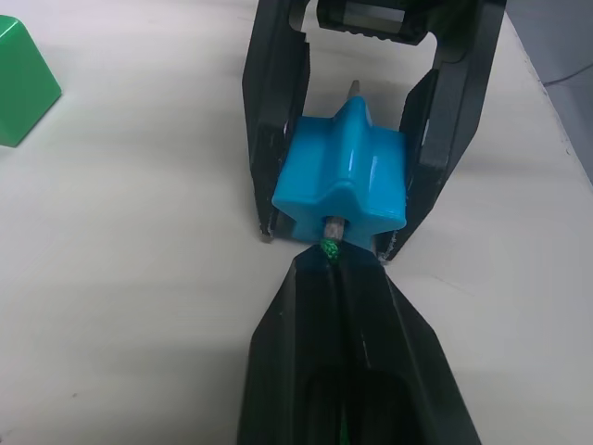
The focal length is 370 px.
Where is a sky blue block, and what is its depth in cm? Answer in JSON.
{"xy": [342, 180], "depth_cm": 8.3}
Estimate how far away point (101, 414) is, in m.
0.083
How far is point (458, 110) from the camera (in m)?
0.089
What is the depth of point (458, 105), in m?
0.089
